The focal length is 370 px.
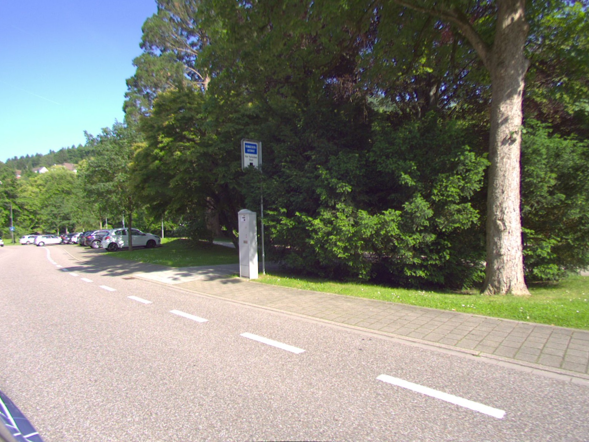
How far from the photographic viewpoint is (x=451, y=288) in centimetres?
874

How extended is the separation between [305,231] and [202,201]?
42.4ft

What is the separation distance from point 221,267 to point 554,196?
9744 mm

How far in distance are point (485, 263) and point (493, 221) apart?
1.10m

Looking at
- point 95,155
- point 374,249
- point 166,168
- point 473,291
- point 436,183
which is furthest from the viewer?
point 95,155

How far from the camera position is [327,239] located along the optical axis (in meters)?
8.10

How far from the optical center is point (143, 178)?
1585cm

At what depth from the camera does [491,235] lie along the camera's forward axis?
7.23 m

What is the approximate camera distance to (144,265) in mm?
14489

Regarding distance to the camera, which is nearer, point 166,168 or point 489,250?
point 489,250

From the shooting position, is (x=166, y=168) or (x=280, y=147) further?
(x=166, y=168)

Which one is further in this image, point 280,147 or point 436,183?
point 280,147

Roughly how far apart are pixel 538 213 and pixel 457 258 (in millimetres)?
1898

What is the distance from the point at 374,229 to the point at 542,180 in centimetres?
345

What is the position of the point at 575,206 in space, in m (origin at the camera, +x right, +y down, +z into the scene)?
(5.58, -0.27, 7.33)

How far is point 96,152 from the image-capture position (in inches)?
878

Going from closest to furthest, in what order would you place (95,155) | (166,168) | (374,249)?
(374,249) < (166,168) < (95,155)

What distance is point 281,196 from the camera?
945cm

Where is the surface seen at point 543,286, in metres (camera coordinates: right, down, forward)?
(5.71, 1.45, 8.44)

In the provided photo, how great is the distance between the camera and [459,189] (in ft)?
23.5

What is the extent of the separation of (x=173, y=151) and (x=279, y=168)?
5.55m

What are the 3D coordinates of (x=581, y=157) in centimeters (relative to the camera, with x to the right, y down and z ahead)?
(559, -121, 719)

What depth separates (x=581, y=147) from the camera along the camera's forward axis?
755cm
